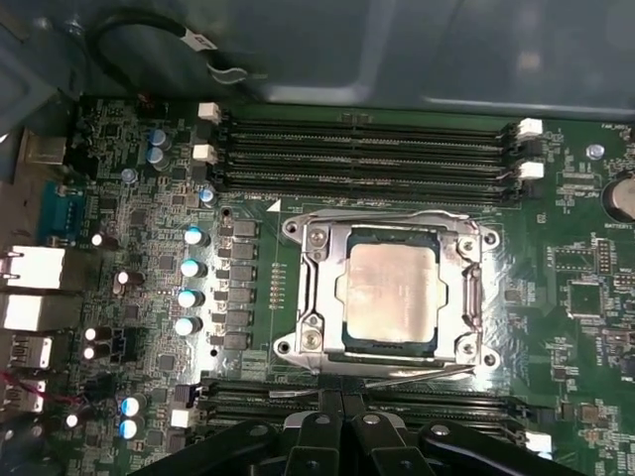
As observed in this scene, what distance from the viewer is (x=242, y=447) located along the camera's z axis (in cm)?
10.0

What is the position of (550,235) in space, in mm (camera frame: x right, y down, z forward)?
(113, -4, 189)

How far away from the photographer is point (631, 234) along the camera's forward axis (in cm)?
18.9

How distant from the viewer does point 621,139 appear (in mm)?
195

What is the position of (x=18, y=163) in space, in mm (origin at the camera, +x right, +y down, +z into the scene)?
(-128, -34, 166)

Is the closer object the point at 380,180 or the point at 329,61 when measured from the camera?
the point at 329,61

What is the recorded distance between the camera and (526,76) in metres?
0.17

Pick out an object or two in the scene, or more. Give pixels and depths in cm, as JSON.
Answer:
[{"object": "green motherboard", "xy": [140, 198], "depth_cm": 19.4}, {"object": "cpu", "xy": [389, 298], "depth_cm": 17.8}]

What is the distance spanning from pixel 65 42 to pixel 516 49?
175 millimetres

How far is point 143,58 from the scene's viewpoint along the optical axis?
0.17 m

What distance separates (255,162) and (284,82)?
4.0 centimetres

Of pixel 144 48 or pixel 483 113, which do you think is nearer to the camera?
pixel 144 48

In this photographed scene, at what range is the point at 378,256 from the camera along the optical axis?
0.594ft

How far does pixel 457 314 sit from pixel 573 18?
12.1cm

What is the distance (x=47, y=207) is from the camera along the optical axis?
0.598 feet

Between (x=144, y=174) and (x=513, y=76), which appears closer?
(x=513, y=76)

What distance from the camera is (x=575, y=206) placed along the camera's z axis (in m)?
0.19
